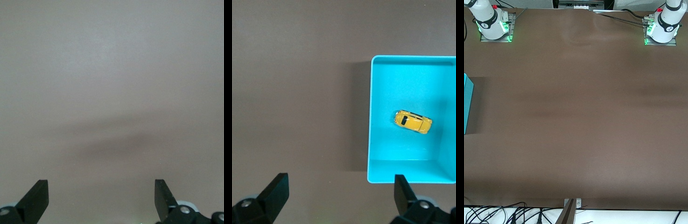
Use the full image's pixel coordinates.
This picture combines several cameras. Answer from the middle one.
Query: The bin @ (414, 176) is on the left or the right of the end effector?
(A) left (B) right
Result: B
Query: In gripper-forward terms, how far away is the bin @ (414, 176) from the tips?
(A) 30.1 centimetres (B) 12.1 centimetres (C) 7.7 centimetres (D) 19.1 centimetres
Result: A
